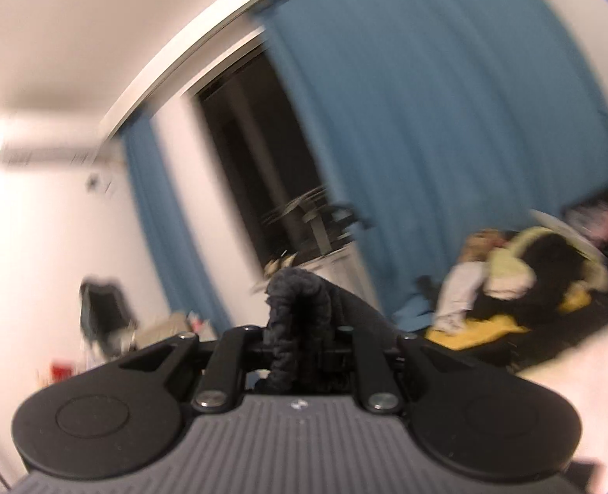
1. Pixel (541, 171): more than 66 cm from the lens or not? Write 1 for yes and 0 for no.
1
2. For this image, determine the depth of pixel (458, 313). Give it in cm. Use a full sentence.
The z-distance from the camera to pixel (458, 313) is 91.8 cm.
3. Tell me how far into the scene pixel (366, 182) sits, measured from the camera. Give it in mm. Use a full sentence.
Looking through the camera, pixel (366, 182) is about 1341 mm away.
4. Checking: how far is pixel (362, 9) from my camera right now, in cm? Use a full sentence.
Pixel (362, 9) is at a depth of 115.7 cm.
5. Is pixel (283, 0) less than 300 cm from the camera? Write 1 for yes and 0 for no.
1
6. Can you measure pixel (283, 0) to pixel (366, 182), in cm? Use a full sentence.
In the real scene, pixel (283, 0) and pixel (366, 182) are separated by 124.1 cm, point to point.
